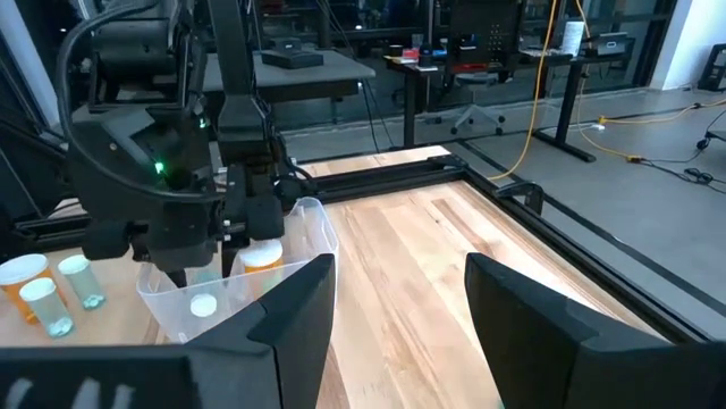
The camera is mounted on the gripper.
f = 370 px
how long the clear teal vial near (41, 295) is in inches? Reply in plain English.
It's about 2.6 in long.
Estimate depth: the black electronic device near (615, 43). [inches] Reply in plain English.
The depth is 102.0 in.
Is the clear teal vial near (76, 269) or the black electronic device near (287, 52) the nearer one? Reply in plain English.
The clear teal vial.
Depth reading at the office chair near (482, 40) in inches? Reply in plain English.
Approximately 85.2 in.
